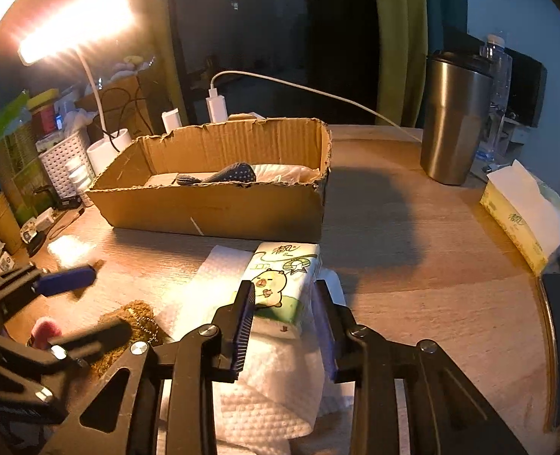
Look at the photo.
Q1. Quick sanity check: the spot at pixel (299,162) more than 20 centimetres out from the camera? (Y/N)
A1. Y

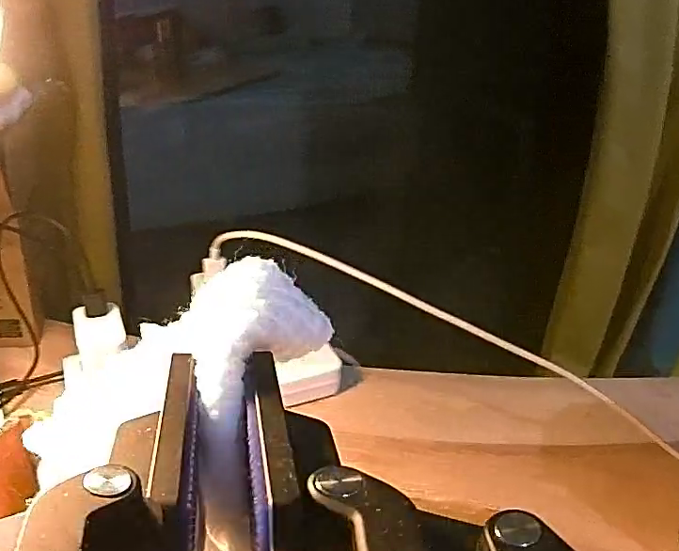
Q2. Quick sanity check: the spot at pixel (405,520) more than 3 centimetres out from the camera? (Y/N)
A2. Y

